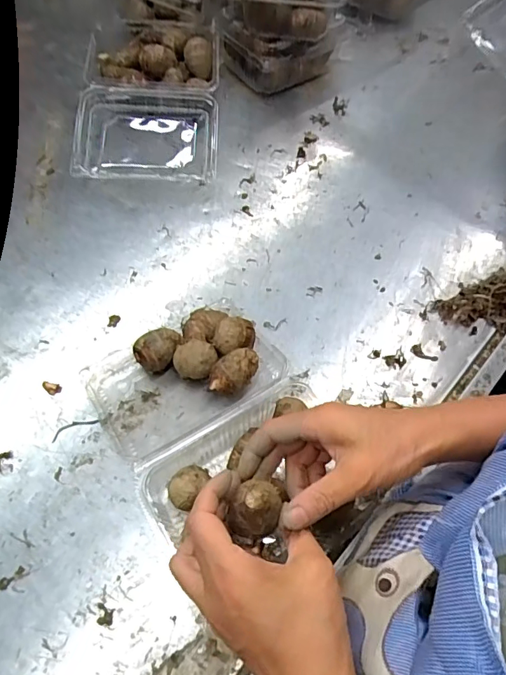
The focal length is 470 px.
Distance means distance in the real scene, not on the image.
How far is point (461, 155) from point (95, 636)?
69.2 centimetres

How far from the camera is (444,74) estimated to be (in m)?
0.71

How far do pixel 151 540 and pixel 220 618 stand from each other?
0.16 m

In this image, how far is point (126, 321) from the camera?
496mm

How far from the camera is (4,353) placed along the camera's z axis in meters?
0.47

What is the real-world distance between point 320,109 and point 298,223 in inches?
8.59

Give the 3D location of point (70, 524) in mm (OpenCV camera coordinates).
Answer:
(-155, 158, 397)

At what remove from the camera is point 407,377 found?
0.48 metres

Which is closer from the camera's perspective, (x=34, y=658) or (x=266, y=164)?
(x=34, y=658)

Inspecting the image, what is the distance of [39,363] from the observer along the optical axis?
1.528 feet

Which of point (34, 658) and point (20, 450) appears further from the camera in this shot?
point (20, 450)

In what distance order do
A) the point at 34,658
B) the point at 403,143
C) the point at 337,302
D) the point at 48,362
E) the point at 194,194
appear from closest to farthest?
1. the point at 34,658
2. the point at 48,362
3. the point at 337,302
4. the point at 194,194
5. the point at 403,143

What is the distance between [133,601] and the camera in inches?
14.86

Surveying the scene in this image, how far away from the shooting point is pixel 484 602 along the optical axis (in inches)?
6.70

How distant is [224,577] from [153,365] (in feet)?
0.76

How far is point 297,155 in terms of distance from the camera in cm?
62.2

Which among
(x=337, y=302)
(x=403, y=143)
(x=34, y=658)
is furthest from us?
(x=403, y=143)

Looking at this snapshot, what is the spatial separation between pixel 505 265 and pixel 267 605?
1.563ft

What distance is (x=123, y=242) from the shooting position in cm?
54.5

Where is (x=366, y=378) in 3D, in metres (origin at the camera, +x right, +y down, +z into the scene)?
(0.116, 0.042, 0.479)

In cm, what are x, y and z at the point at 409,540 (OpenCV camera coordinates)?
(10.3, 13.3, 30.6)

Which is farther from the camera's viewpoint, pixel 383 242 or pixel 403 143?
pixel 403 143

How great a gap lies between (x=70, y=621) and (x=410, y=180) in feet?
2.01
